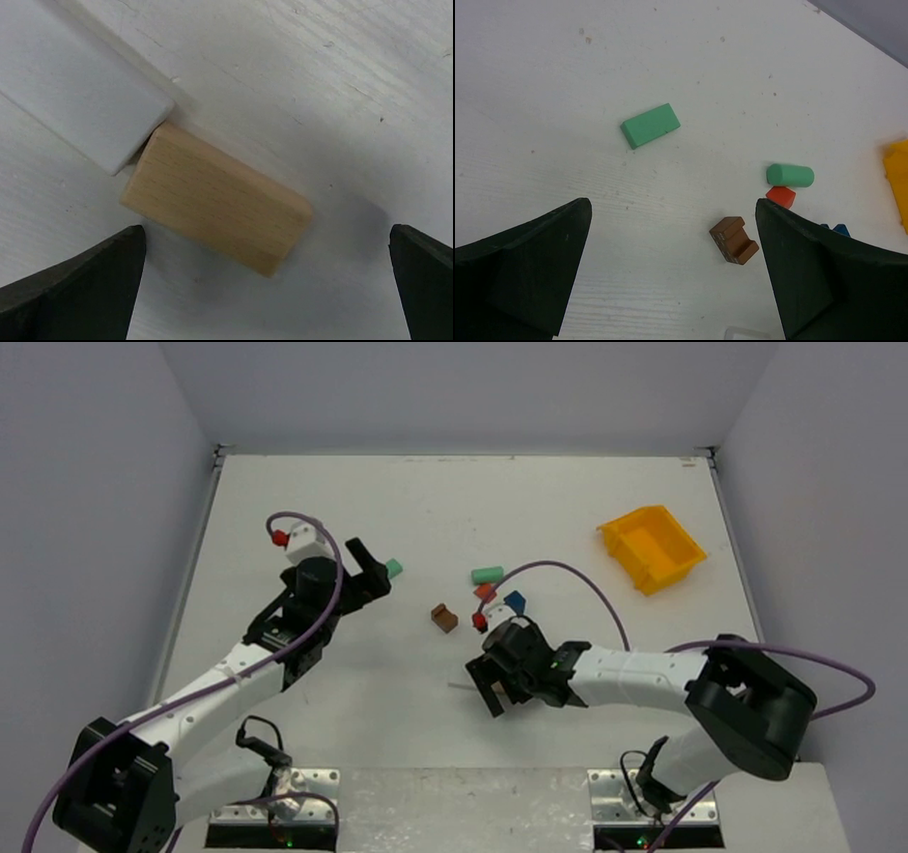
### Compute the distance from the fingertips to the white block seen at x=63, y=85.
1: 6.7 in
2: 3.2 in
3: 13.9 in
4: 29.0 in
2

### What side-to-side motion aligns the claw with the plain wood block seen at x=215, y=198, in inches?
left 0.7 in

